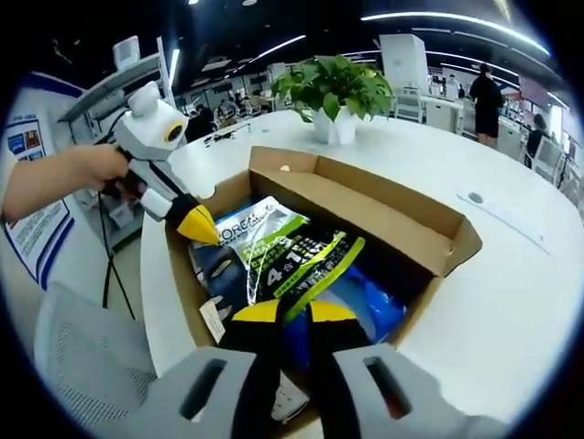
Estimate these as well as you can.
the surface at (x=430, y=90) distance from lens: 127.1 in
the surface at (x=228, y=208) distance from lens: 11.9 in
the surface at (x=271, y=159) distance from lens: 12.7 in
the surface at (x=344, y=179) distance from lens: 13.3 in
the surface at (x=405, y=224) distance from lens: 8.2 in
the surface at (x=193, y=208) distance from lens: 7.5 in
